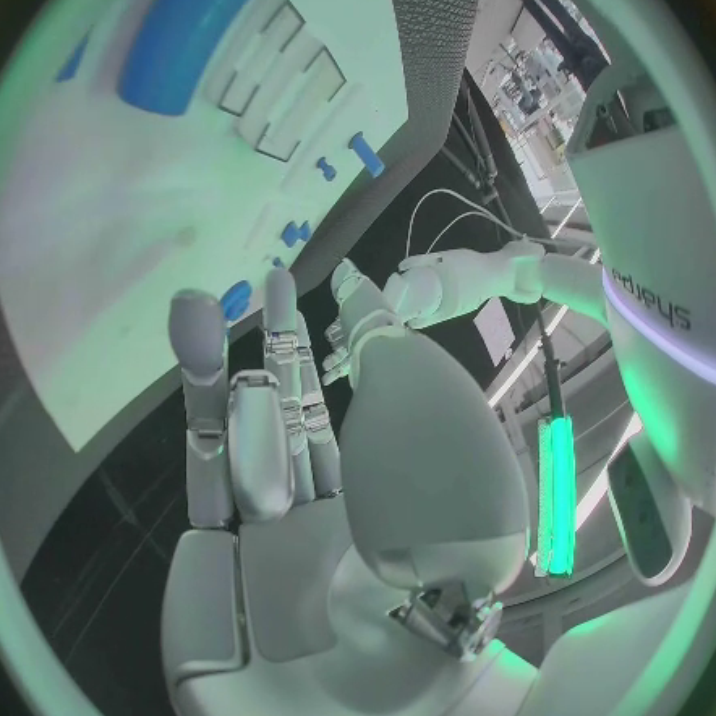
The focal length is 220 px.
From the lens, point (196, 157) is about 88 millimetres away.
The depth of point (332, 154) is 202 millimetres.
Point (375, 159) lies at roughly 204 millimetres from the camera.
In this photo, of point (225, 229) and point (235, 166), the one closer to the camera is point (235, 166).
Point (520, 404) has a depth from the camera of 2665 millimetres.
distance from point (225, 229) to point (196, 157) is roughly 77 millimetres
The z-distance from the camera to point (187, 208) is 107 millimetres.
